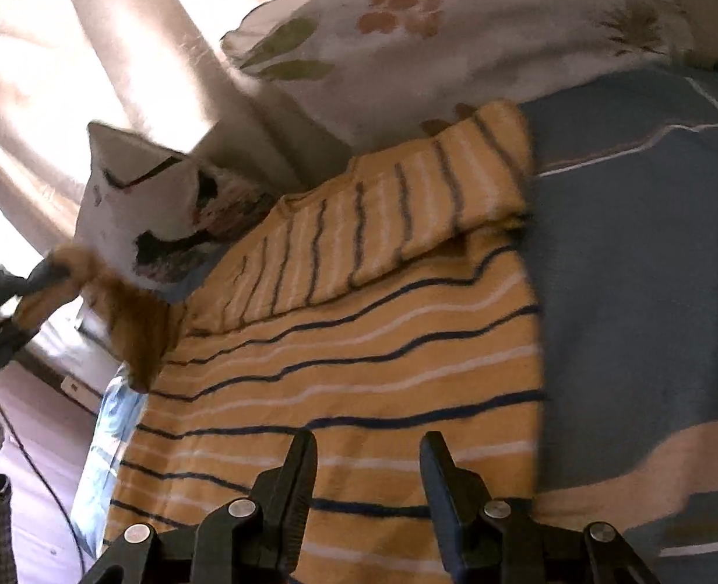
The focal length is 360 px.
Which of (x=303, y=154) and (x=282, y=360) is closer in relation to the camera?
(x=282, y=360)

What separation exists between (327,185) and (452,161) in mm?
209

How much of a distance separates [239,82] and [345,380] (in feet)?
1.32

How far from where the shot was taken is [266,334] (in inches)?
11.67

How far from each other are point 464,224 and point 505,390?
0.10 m

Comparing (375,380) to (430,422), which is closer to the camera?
(430,422)

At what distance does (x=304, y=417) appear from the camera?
20.1 cm

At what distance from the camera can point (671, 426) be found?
8.8cm

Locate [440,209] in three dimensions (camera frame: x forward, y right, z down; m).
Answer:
(0.222, 0.052, -0.054)

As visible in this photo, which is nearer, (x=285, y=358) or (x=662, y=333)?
(x=662, y=333)

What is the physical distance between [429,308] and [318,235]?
6.31 inches

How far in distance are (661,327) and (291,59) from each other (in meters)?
0.39

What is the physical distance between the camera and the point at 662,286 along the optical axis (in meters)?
0.12

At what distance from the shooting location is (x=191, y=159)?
442 millimetres

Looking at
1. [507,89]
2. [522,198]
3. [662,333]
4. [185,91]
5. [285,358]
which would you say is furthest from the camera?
[185,91]

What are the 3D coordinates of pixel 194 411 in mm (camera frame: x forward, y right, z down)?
(290, -153, 105)

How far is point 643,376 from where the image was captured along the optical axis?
0.363 feet

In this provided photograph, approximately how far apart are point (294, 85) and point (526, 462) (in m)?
0.40

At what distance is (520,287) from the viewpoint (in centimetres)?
16.3

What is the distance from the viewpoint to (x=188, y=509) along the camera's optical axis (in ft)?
0.65

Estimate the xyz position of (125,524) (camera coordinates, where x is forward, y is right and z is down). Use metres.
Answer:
(0.218, -0.216, 0.198)

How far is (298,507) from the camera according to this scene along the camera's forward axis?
78mm

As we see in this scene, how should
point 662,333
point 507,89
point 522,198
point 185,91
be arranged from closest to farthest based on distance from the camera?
point 662,333
point 522,198
point 507,89
point 185,91
